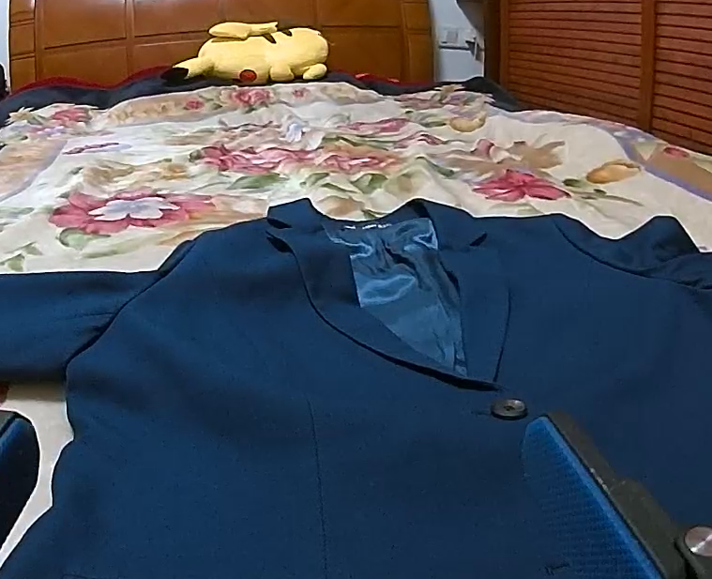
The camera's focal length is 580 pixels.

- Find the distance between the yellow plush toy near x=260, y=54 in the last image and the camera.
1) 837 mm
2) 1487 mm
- 2
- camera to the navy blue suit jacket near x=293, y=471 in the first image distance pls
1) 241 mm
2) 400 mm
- 1
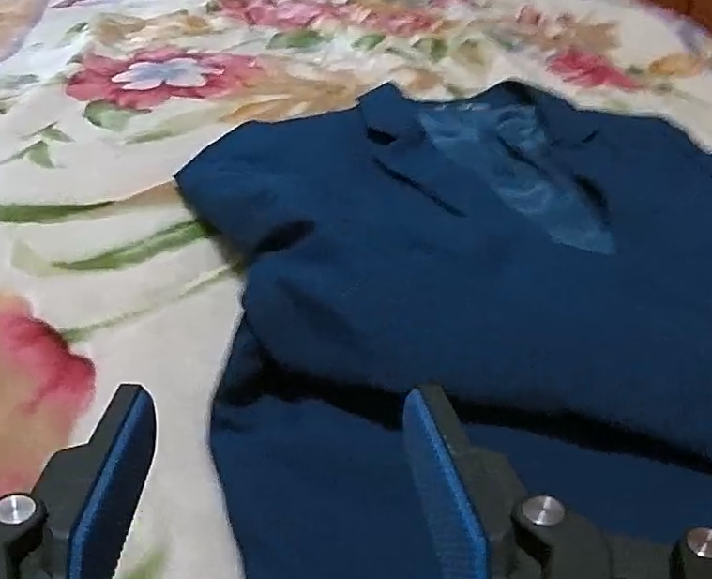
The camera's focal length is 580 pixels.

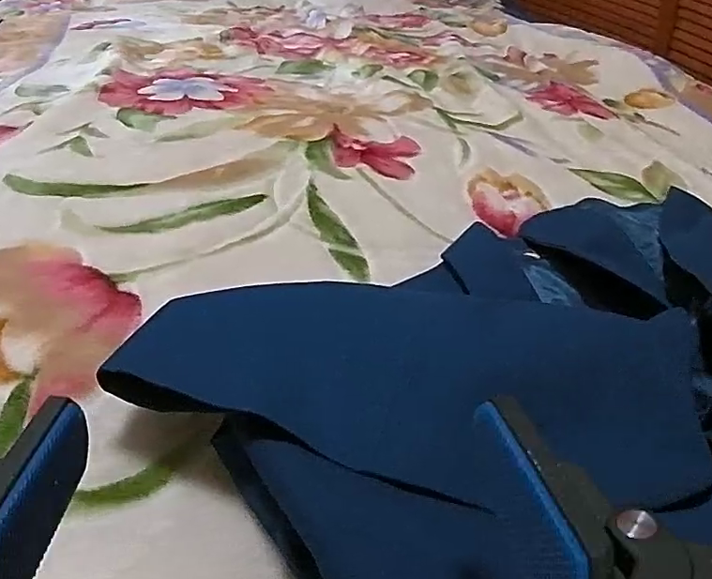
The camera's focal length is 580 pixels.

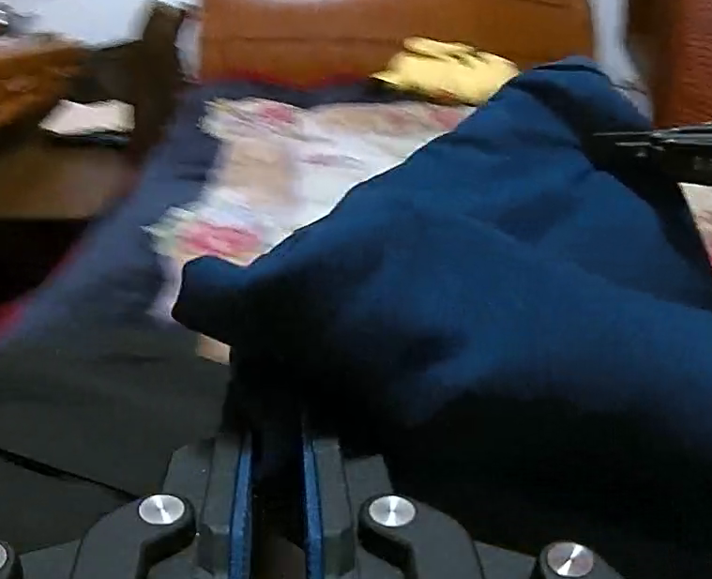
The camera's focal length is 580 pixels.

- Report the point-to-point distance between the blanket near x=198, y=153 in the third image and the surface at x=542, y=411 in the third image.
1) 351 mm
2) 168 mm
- 1
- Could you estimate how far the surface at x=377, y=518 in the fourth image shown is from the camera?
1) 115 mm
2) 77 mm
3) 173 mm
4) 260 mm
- 2
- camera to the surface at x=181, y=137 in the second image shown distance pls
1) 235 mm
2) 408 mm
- 2
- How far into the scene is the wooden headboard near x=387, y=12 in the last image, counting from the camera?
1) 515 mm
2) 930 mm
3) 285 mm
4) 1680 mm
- 4
